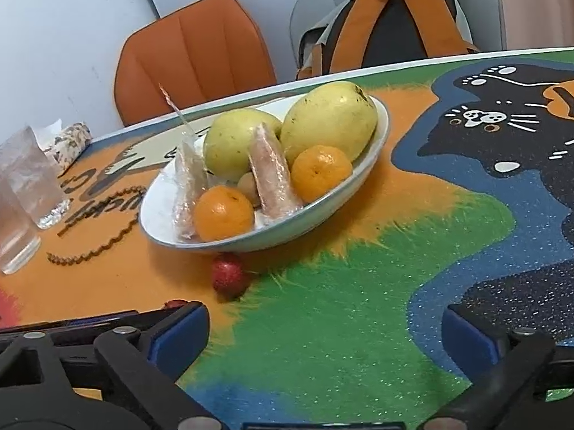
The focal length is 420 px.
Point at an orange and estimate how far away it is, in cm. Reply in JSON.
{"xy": [319, 167], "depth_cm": 26.2}
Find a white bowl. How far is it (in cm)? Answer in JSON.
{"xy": [157, 223], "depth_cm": 29.7}
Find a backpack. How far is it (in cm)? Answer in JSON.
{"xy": [388, 26], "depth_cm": 71.8}
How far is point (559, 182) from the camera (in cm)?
23.7
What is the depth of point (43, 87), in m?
0.881
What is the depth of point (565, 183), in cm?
23.4
